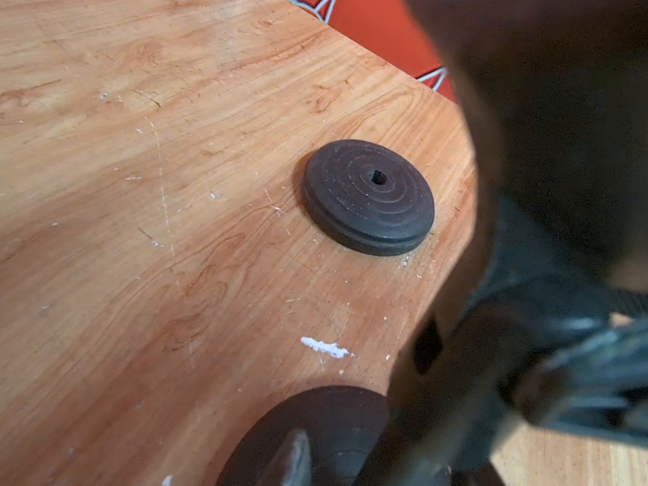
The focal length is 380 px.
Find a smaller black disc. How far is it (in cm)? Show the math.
Position in the image: (366, 193)
Opposite edges: (304, 172), (432, 223)
Apparent size = sqrt((432 - 304)^2 + (223 - 172)^2) = 138 px
True size: about 10.6 cm
Distance = focal length * true size / apparent size = 380 * 10.6 / 138 = 29.2 cm
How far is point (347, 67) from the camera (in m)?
0.457
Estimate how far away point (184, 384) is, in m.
0.183
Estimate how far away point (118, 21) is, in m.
0.351
